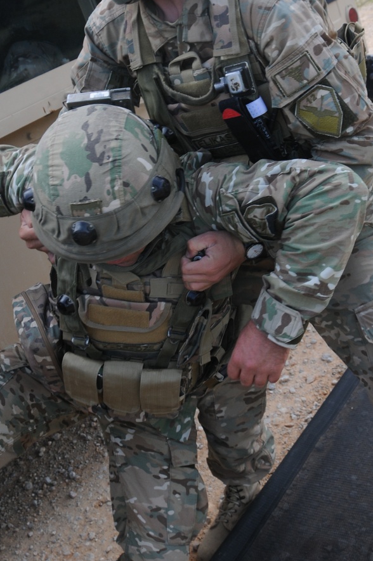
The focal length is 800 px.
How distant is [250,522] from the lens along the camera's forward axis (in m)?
2.99

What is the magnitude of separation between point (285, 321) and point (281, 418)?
65.6 inches

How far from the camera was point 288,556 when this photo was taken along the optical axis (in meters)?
2.84

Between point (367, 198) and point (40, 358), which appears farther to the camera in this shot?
point (40, 358)

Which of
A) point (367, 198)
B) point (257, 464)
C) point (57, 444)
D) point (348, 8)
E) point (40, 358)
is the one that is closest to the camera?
point (367, 198)

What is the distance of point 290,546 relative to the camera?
288 centimetres

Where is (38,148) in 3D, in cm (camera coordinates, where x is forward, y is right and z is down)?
(221, -41, -37)

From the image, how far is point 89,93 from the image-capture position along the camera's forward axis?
2339mm

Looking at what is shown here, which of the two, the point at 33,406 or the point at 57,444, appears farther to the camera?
the point at 57,444

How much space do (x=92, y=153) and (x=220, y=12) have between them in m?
0.56

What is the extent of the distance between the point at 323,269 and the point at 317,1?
82 cm

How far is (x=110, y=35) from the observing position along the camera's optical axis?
2.56m

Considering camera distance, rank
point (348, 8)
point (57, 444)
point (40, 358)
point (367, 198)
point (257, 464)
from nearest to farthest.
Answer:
point (367, 198) < point (40, 358) < point (257, 464) < point (57, 444) < point (348, 8)

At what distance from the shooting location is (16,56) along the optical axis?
10.0ft

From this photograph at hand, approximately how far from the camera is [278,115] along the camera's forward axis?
235 centimetres

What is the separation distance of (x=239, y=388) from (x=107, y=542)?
3.17ft

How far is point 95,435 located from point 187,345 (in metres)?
1.54

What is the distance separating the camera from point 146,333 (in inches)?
90.1

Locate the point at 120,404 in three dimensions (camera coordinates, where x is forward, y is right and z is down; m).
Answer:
(2.31, -0.19, 0.35)

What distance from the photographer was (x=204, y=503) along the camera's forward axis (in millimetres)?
2469

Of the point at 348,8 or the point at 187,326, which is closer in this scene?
the point at 187,326

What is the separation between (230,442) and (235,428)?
7cm

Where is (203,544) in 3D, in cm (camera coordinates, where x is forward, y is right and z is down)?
(304, 7, 99)
